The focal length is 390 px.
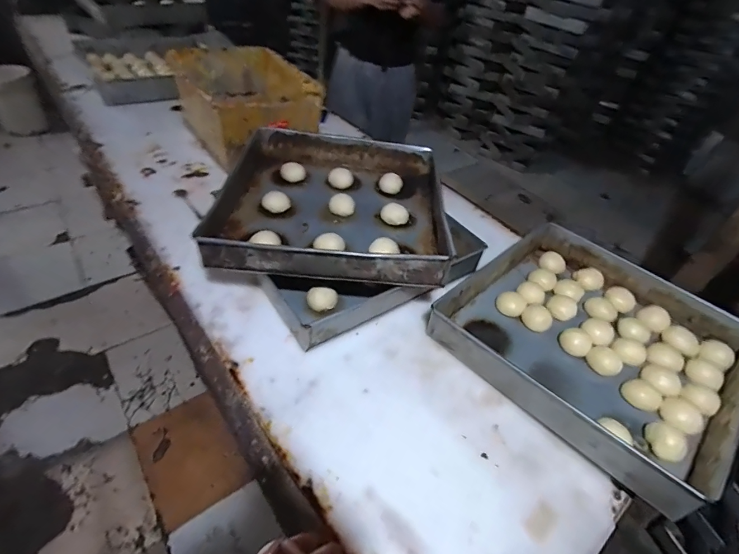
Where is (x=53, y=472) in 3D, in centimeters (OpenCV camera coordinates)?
(-101.8, 63.0, 126.3)

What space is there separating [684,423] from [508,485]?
0.290 meters

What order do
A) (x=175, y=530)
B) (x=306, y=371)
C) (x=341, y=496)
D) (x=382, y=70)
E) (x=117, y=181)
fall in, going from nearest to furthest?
(x=341, y=496) < (x=306, y=371) < (x=117, y=181) < (x=175, y=530) < (x=382, y=70)

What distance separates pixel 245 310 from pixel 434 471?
393mm

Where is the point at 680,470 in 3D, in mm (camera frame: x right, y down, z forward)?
(423, 264, 533)

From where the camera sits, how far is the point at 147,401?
144.9 centimetres

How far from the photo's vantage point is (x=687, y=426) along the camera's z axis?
0.571 meters

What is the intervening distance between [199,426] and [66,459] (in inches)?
16.27

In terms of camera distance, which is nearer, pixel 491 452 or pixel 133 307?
pixel 491 452

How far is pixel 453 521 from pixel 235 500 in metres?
1.030

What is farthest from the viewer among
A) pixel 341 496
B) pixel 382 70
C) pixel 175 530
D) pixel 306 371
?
pixel 382 70

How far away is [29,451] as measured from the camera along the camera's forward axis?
1287 millimetres

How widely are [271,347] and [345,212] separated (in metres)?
0.303

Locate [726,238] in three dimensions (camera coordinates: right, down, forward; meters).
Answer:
(1.060, -0.115, 1.160)

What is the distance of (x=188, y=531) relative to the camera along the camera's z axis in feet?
3.938

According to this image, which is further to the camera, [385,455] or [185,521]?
[185,521]

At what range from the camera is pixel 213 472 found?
130.5 cm

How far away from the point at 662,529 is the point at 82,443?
1.910 meters

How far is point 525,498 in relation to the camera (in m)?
0.506

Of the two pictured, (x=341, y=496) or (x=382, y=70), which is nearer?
(x=341, y=496)

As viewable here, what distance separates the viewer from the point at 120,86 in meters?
1.138

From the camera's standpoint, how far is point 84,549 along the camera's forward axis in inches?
44.31

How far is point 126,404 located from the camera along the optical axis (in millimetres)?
1434
